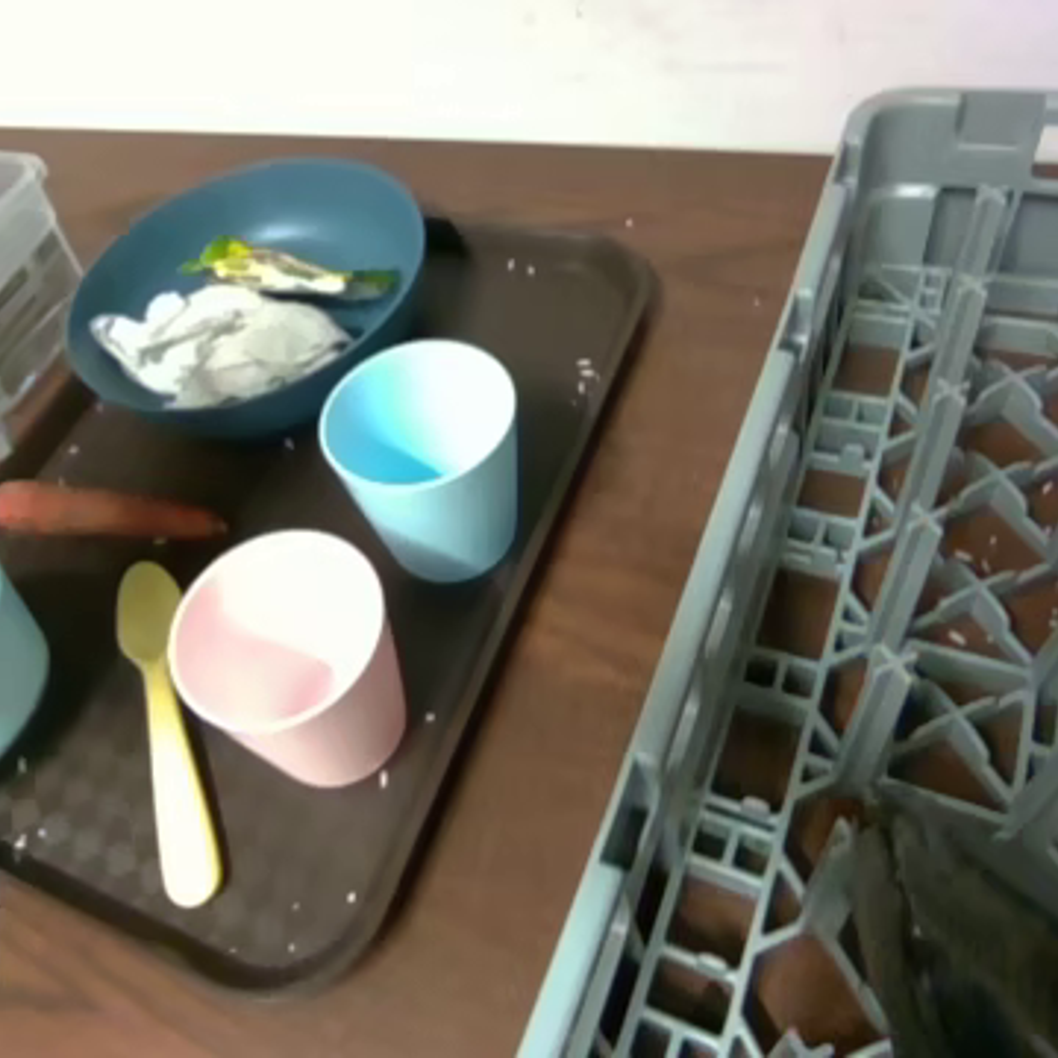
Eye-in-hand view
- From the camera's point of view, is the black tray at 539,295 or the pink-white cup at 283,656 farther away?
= black tray
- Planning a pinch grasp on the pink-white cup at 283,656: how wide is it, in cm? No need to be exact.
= 7
